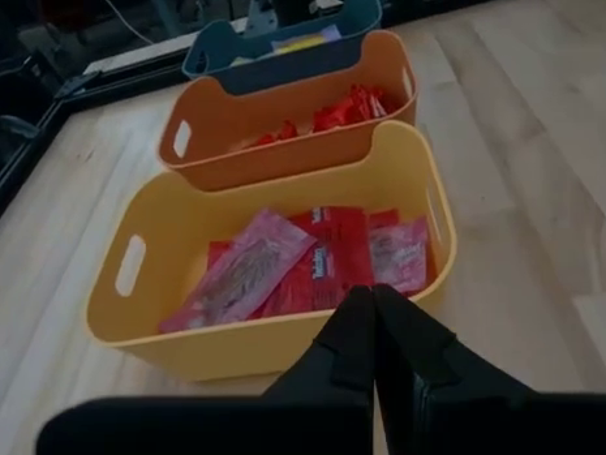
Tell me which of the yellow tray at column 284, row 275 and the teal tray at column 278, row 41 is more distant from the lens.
the teal tray
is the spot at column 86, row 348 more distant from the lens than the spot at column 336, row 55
no
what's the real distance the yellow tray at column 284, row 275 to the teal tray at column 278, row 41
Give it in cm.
approx. 35.0 cm
